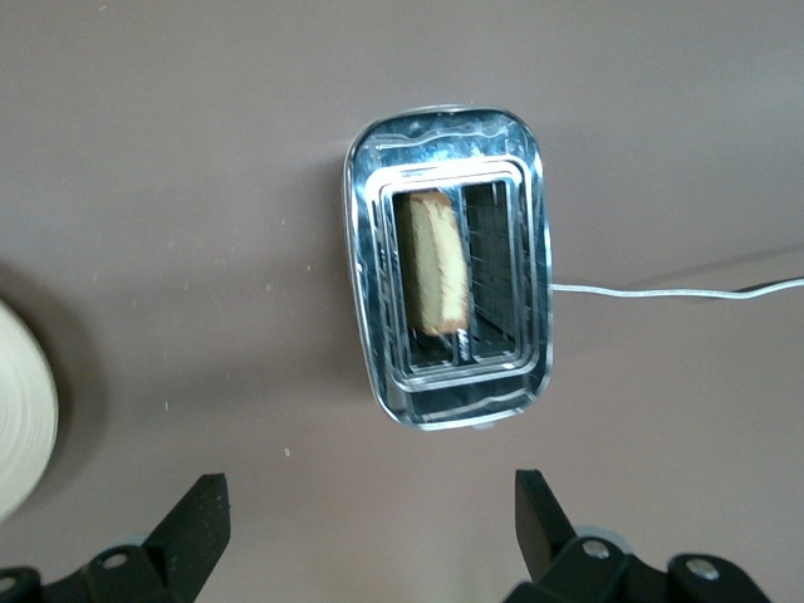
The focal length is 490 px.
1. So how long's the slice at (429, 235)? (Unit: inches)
4.0
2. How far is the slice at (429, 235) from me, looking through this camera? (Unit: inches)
13.2
